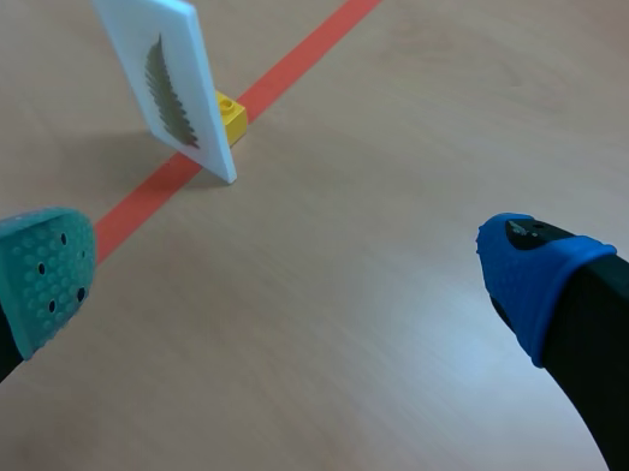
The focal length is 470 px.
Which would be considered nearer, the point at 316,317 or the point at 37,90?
the point at 316,317

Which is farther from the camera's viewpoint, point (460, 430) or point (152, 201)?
point (152, 201)

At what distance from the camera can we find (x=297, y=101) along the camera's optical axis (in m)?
0.30

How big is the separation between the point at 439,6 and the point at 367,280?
8.90 inches

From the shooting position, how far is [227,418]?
22.1 cm

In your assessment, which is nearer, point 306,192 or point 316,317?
point 316,317

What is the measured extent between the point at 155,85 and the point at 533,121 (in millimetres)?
226

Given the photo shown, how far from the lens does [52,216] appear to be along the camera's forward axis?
0.10 m

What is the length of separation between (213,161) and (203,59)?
7.6cm

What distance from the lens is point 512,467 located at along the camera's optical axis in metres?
0.21

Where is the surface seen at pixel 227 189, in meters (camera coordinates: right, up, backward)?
(-0.050, 0.027, -0.276)

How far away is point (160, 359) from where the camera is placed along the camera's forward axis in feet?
0.77

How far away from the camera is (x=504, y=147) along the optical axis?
0.28m

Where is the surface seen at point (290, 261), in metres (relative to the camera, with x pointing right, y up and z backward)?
(-0.013, -0.014, -0.255)

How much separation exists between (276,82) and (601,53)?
0.23 metres

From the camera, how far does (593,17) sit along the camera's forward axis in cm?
33.2

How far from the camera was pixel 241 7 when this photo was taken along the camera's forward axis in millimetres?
346
